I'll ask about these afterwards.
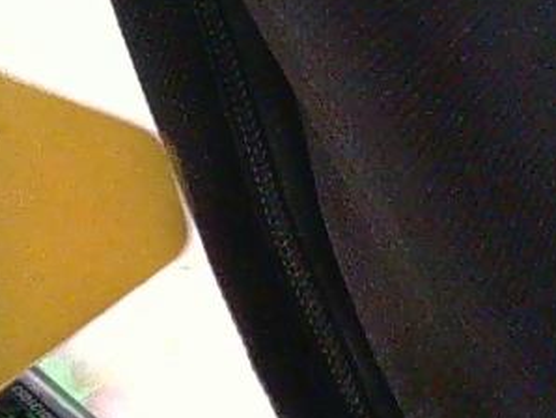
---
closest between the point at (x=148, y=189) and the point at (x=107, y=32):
The point at (x=148, y=189)
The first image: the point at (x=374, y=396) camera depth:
10.4 cm
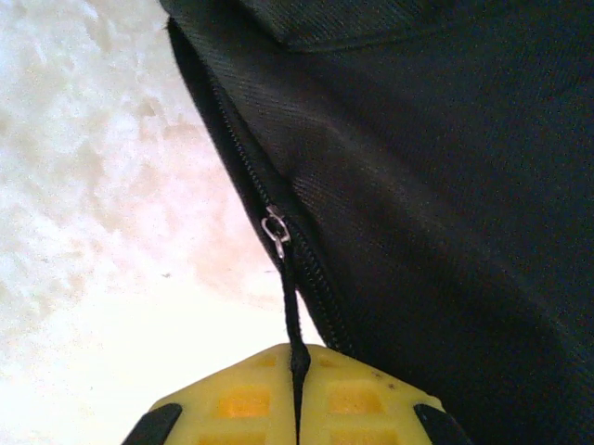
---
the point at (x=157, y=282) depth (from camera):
23.9 cm
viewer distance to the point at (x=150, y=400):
23.8 cm
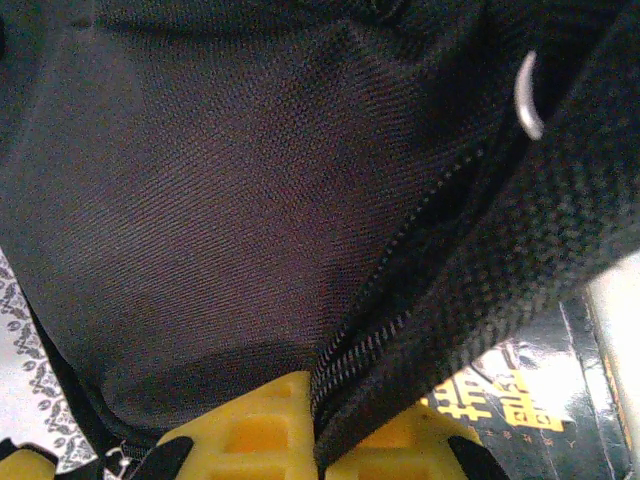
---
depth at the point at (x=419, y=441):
6.3 cm
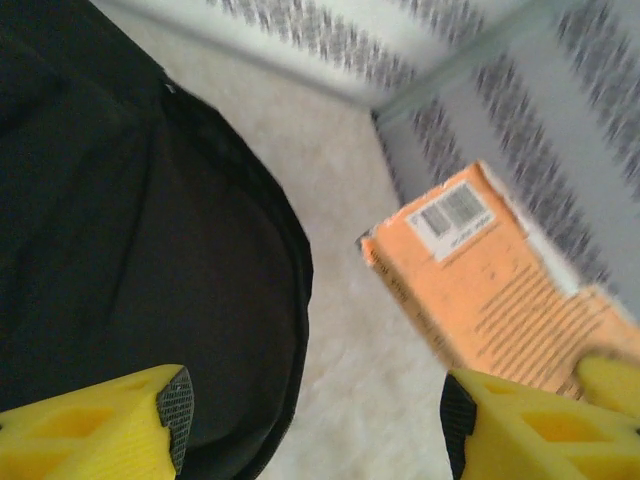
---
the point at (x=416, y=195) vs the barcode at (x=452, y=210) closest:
The barcode at (x=452, y=210)
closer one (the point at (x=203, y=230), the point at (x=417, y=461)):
The point at (x=203, y=230)
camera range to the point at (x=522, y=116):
63.9 cm
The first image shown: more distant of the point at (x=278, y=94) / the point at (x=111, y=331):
The point at (x=111, y=331)
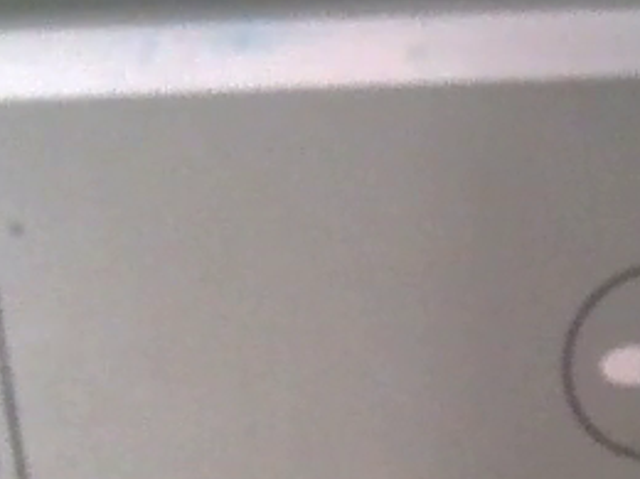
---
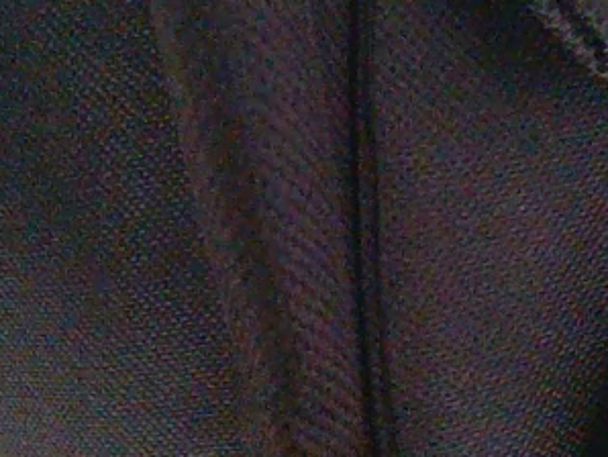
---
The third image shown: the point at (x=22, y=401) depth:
53.4 cm
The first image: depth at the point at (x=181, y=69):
11.5 cm
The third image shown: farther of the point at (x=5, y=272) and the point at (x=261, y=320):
The point at (x=5, y=272)
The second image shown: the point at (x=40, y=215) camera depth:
25.0 cm
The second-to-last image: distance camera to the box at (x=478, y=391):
3.8 cm
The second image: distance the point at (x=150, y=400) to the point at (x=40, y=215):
14.7 cm
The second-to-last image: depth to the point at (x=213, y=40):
3.8 cm
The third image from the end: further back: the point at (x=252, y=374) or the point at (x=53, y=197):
The point at (x=252, y=374)
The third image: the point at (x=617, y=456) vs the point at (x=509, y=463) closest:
The point at (x=617, y=456)
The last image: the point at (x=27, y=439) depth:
13.5 cm
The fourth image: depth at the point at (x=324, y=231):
52.9 cm
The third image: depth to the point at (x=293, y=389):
8.1 cm
